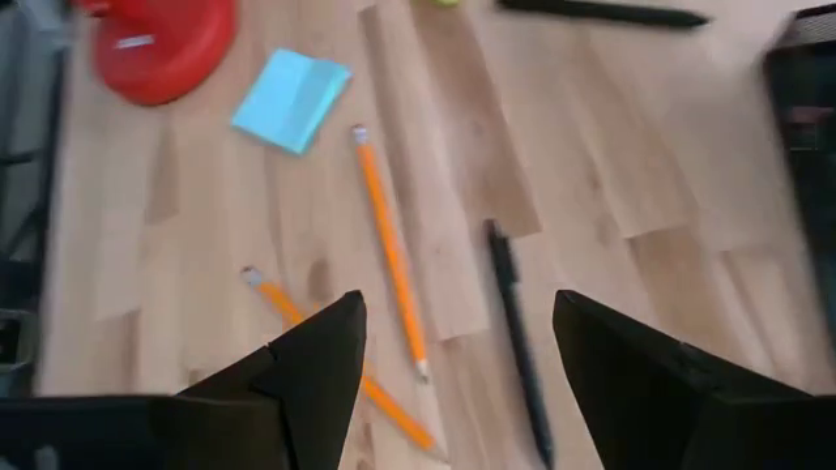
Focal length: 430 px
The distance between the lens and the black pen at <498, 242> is 0.266 m.
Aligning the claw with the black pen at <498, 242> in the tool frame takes 0.034 m to the right and 0.042 m down.
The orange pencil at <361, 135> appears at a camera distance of 0.316 m.
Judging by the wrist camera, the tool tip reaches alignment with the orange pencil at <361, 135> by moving up.
